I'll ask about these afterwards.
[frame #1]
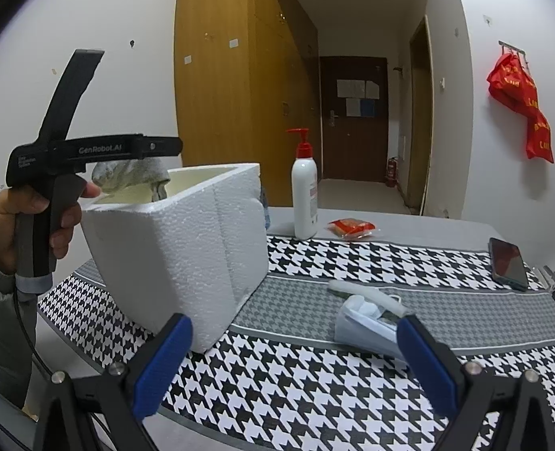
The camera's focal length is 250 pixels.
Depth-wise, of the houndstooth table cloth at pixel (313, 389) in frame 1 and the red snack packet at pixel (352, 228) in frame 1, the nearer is the houndstooth table cloth.
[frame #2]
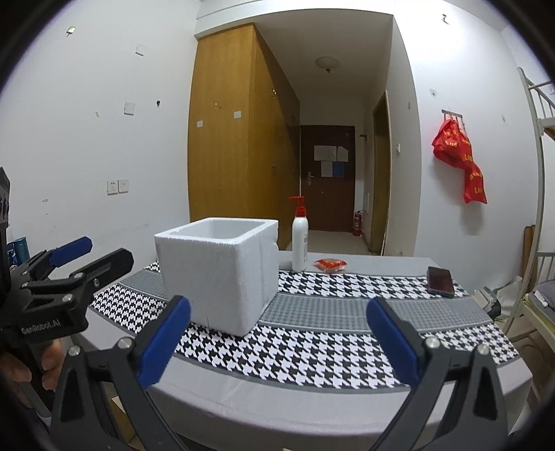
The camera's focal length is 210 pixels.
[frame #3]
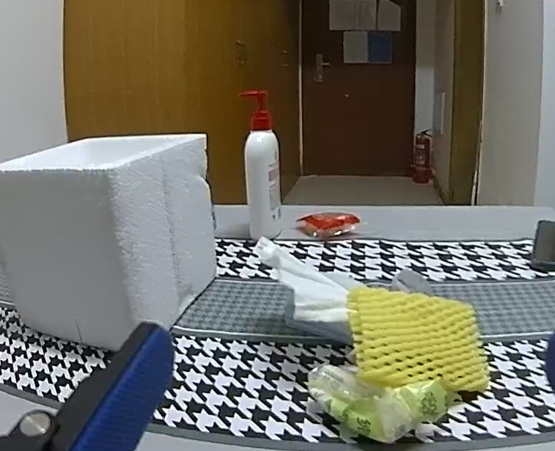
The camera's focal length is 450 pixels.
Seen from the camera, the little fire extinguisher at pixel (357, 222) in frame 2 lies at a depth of 373.2 cm.
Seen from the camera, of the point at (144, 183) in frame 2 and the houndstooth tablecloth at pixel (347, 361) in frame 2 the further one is the point at (144, 183) in frame 2.
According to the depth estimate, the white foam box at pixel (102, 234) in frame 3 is 33.2 cm from the camera.
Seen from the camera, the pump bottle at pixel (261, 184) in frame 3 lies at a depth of 58.9 cm.
